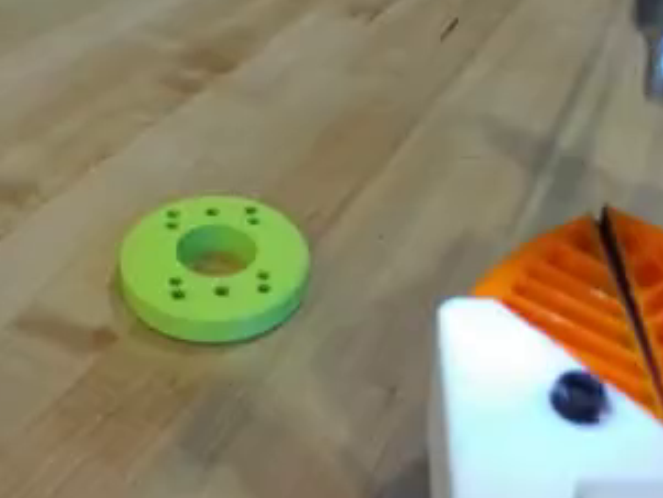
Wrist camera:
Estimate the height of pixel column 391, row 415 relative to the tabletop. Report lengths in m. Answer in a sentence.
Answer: Pixel column 391, row 415 is 0.000 m above the tabletop.
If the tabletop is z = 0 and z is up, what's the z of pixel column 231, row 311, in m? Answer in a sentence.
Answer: Relative to the tabletop, the height of pixel column 231, row 311 is 0.018 m.
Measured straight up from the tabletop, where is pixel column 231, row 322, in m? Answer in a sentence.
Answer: Relative to the tabletop, the height of pixel column 231, row 322 is 0.015 m.
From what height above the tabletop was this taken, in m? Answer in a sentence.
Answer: The camera is 0.281 m above the tabletop.
